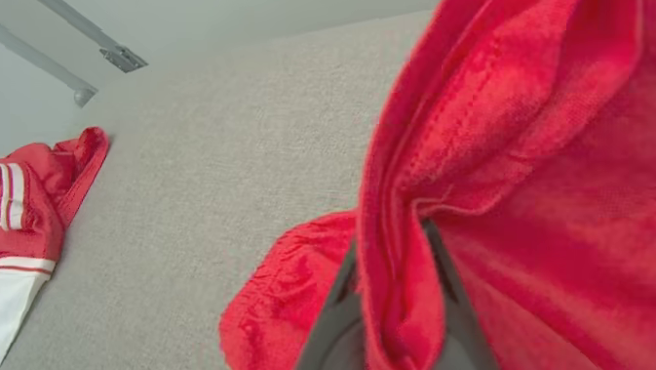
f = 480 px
What's the camera depth reading for point <204, 217>?
(A) 0.156 m (B) 0.229 m (C) 0.106 m (D) 0.338 m
Answer: D
How far back from the lens is point <74, 366>?
(A) 0.237 m (B) 0.352 m (C) 0.522 m
Answer: B
closest to cam between point <195, 288> and point <76, 43>?
(A) point <76, 43> (B) point <195, 288>
Answer: B
Estimate, in the real 3D scene, the distance from point <204, 217> to point <196, 8>.
(A) 1.536 m (B) 0.939 m (C) 0.574 m (D) 2.513 m
Answer: C
What depth does the camera see point <65, 38> at?
(A) 0.635 m (B) 0.945 m
Answer: B
How long would a straight line from point <345, 37> to point <65, 38> be?
(A) 0.795 m (B) 0.171 m (C) 0.079 m (D) 0.368 m
Answer: A
Could you tell me how far apart point <74, 366> and point <76, 43> really are?
(A) 0.781 m (B) 0.466 m
Answer: A
